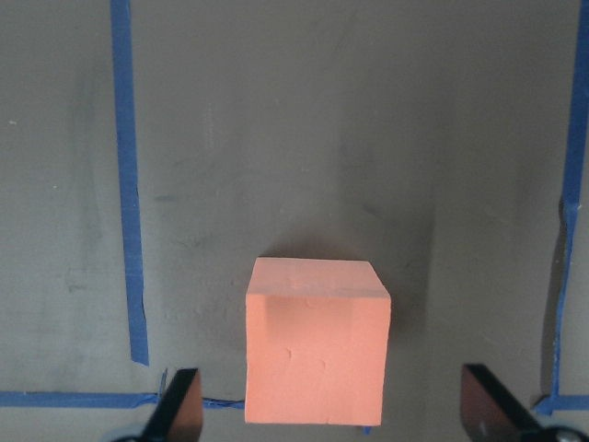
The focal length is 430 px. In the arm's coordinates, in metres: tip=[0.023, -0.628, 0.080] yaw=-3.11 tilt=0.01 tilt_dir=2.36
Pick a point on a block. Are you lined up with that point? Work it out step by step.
Block: pixel (317, 354)
Where the gripper would land: (324, 354)
Error right in the picture: about -0.003 m
Error up in the picture: about -0.001 m
Picture right, in the arm's axes = (cos(yaw), sin(yaw)) = (cos(-3.11), sin(-3.11)) = (-1.000, -0.032)
Picture up, in the arm's axes = (-sin(yaw), cos(yaw)) = (0.032, -1.000)
Move = error right * picture right + error up * picture up = -0.003 * (-1.000, -0.032) + (-0.001) * (0.032, -1.000) = (0.003, 0.001) m
Target = tip + move = (0.023, -0.628) + (0.003, 0.001) = (0.026, -0.627) m
Length of the move = sqrt(0.003^2 + 0.001^2) = 0.003 m
Lined up (within 0.02 m)? 0.003 < 0.02, so yes
